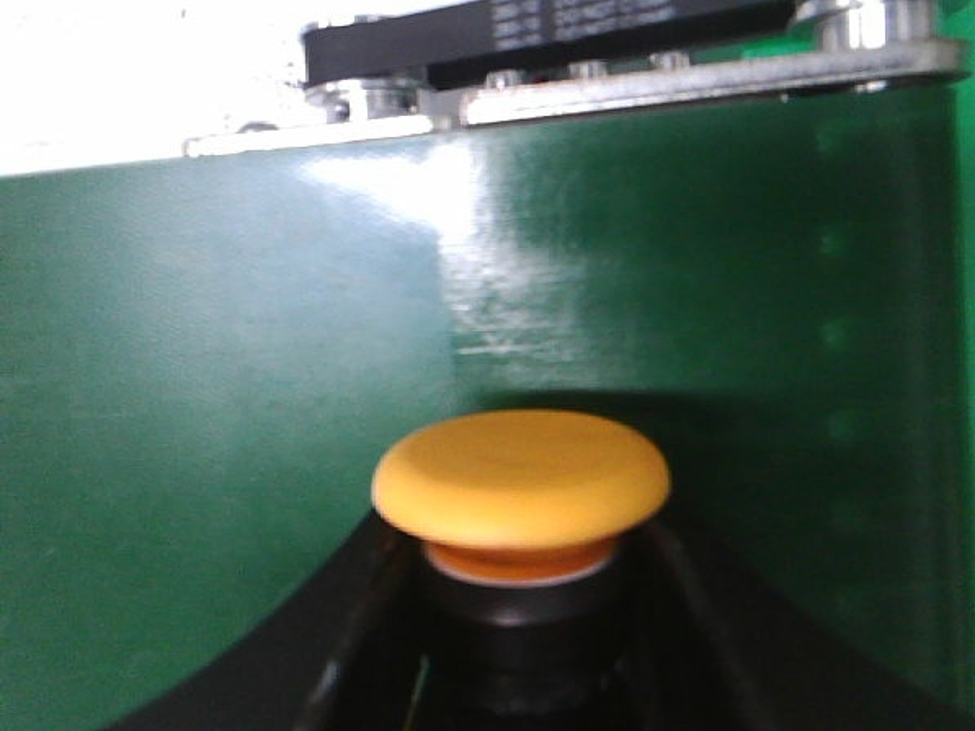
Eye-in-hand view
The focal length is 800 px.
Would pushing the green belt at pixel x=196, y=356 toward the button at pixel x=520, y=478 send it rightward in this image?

yes

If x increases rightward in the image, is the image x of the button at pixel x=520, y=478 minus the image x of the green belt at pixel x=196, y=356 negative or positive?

positive

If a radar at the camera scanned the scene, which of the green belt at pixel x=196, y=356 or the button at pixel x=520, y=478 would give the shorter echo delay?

the button

